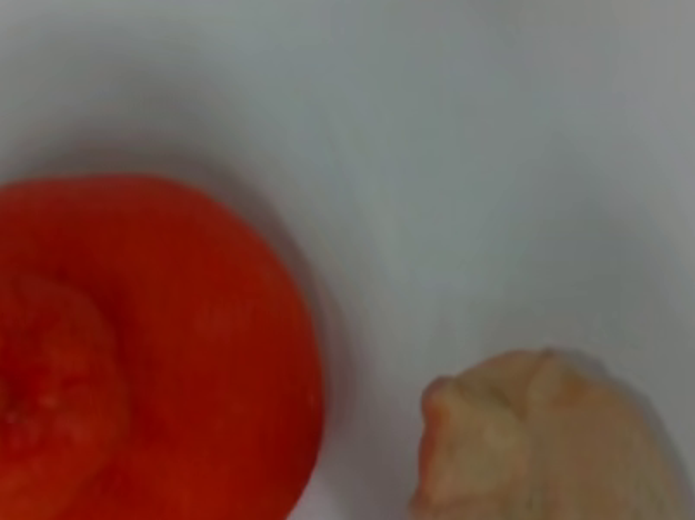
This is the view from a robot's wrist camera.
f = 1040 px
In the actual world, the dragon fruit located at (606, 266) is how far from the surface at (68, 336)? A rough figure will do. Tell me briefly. I can't find the dragon fruit in this picture.
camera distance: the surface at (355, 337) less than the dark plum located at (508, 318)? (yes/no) I'd need a view that shows the dark plum, and this one doesn't.
